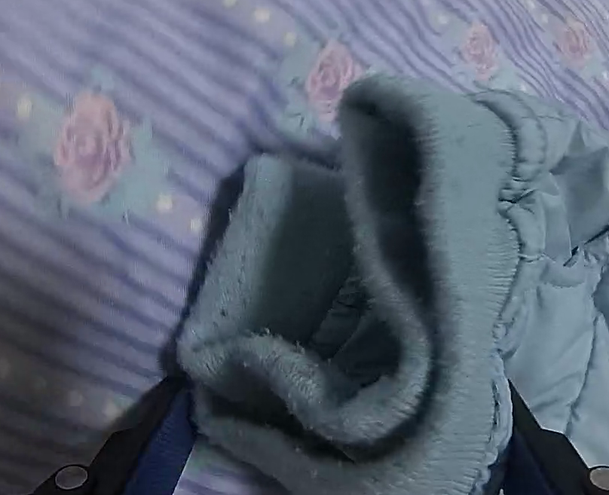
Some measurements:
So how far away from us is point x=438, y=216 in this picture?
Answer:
7.1 cm.
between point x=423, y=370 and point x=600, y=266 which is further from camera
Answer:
Point x=600, y=266.
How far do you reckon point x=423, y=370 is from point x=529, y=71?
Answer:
13.2 cm.
